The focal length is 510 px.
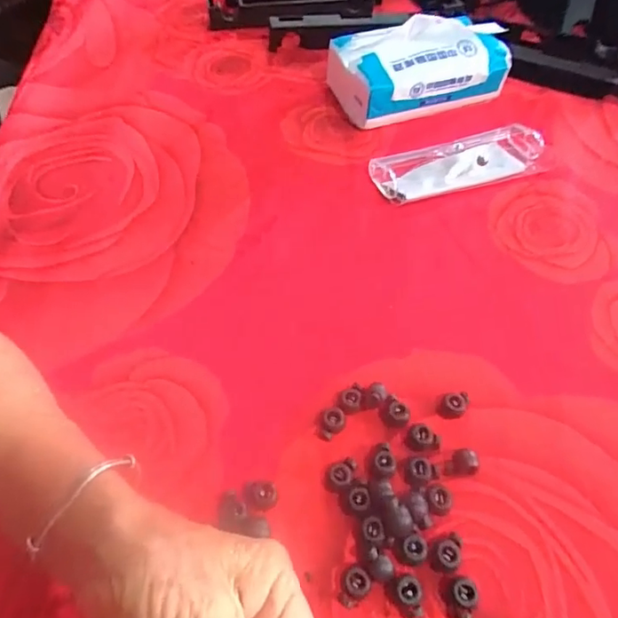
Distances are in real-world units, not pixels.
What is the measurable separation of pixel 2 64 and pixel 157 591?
36.91 inches

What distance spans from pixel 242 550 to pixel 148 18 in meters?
0.592

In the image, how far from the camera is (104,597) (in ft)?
0.729

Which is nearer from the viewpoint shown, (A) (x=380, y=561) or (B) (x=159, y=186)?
(A) (x=380, y=561)

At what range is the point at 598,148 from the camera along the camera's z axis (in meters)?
0.463

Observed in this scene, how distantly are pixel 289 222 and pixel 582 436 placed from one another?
0.254 meters

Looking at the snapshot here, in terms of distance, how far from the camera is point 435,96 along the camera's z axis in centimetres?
46.7

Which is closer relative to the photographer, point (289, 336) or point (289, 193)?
point (289, 336)

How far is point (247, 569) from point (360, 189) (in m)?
0.302

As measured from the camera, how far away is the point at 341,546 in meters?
0.284

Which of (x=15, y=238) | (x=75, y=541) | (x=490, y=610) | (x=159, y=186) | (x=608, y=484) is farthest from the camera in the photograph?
(x=159, y=186)

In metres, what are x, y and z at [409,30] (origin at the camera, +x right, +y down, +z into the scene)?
(0.091, -0.252, 0.439)

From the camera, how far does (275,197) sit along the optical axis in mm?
423

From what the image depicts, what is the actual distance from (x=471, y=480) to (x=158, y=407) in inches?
7.57

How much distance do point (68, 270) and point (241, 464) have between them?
7.56 inches

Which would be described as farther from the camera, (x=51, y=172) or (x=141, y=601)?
(x=51, y=172)

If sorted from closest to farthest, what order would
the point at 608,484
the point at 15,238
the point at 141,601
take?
1. the point at 141,601
2. the point at 608,484
3. the point at 15,238

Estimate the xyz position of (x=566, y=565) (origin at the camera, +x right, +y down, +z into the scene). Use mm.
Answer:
(137, 134, 277)

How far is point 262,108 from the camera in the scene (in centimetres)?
49.2

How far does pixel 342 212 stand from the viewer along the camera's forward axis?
0.418 m

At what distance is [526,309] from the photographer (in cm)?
36.4

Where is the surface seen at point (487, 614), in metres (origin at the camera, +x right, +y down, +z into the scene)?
(0.090, 0.152, 0.267)

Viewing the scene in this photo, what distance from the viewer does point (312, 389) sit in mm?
333
